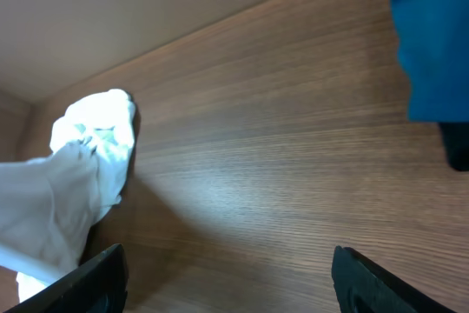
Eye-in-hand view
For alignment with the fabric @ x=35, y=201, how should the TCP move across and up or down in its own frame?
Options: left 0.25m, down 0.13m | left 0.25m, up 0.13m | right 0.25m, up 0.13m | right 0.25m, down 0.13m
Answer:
left 0.25m, down 0.13m
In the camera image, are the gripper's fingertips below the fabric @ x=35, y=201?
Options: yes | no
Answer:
yes
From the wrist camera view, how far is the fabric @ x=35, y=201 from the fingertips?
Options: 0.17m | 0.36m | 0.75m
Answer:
0.36m
